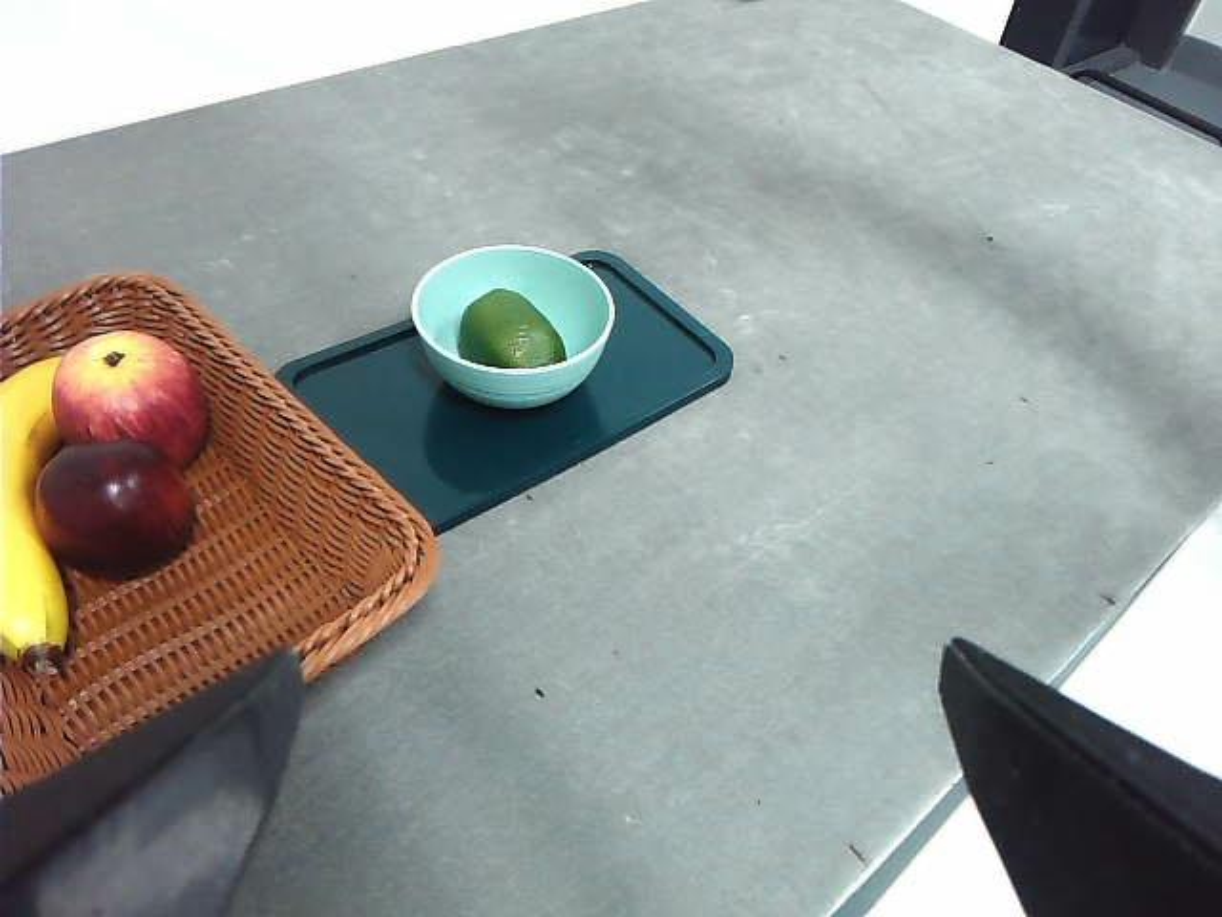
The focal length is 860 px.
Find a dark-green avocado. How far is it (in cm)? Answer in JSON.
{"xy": [508, 331], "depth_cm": 52.9}
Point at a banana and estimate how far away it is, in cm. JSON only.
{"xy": [23, 553], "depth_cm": 39.2}
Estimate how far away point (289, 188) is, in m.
0.692
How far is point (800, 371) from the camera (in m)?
0.597
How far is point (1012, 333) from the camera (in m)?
0.645
